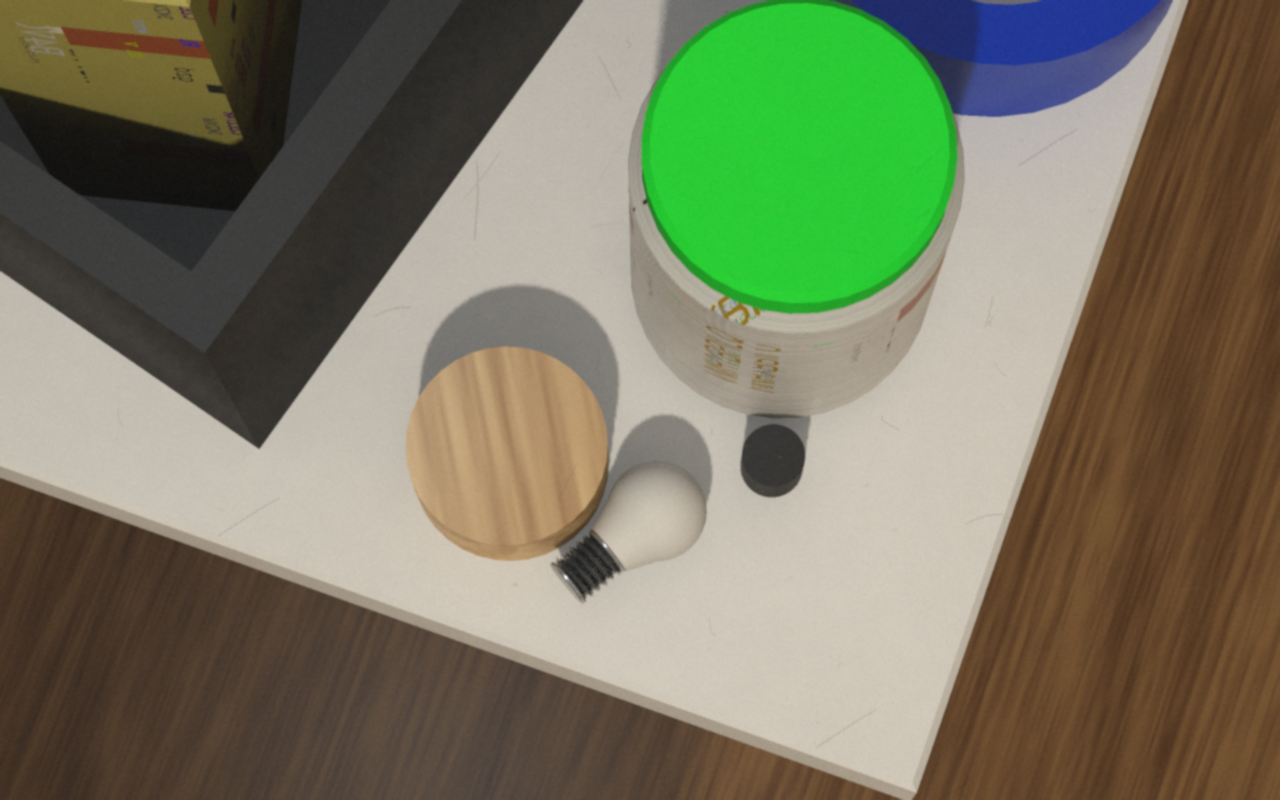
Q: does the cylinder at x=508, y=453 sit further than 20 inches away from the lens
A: yes
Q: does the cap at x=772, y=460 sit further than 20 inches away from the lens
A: yes
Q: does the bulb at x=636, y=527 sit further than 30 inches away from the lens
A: yes
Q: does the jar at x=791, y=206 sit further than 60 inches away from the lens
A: no
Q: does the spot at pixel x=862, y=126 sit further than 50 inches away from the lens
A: no
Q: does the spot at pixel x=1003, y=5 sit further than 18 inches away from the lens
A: yes
